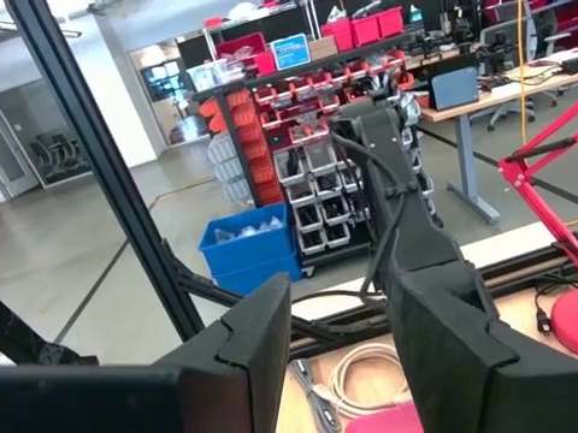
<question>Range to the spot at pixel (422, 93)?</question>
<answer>Approximately 2.278 m.</answer>
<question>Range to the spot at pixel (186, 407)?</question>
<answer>Approximately 0.035 m.</answer>
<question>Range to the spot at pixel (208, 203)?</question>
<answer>Approximately 4.152 m.</answer>
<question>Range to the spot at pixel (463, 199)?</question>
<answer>Approximately 2.730 m.</answer>
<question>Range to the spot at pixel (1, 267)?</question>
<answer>Approximately 4.230 m.</answer>
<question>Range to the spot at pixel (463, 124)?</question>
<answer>Approximately 2.379 m.</answer>
